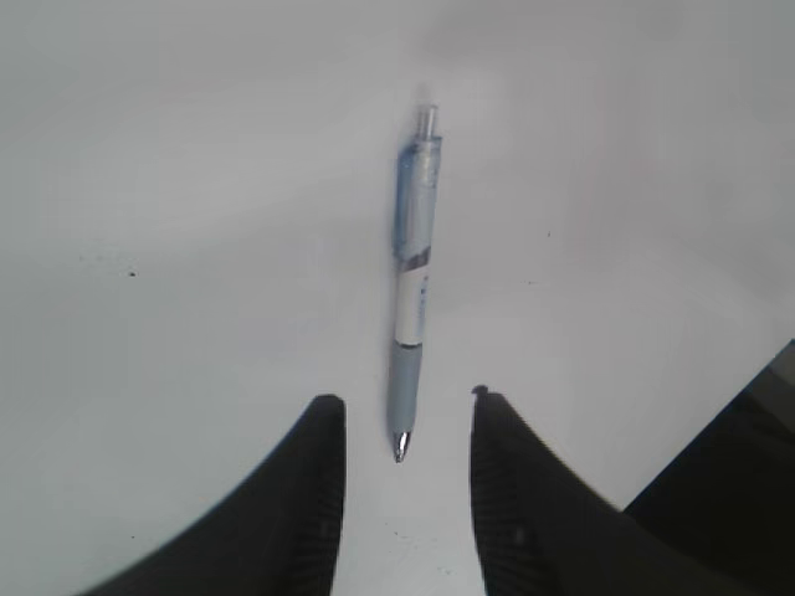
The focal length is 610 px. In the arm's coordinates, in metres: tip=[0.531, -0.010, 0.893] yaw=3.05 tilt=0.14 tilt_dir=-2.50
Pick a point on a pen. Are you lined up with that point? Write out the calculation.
Pen: pixel (417, 162)
Going straight down, the gripper lands at: (370, 268)
Offset right in the image ≈ 0.018 m
Offset up in the image ≈ 0.043 m
Image right, in the arm's axes = (cos(yaw), sin(yaw)) = (cos(3.05), sin(3.05)) = (-0.996, 0.091)
Image up, in the arm's axes = (-sin(yaw), cos(yaw)) = (-0.091, -0.996)
Move = offset right · image right + offset up · image up = 0.018 · (-0.996, 0.091) + 0.043 · (-0.091, -0.996) = (-0.022, -0.041) m
Goal = tip + move = (0.531, -0.010) + (-0.022, -0.041) = (0.509, -0.051) m
Distance to move = √((-0.022)² + (-0.041)²) = 0.047 m
Lined up (within 0.02 m)? 0.047 ≥ 0.02, so no
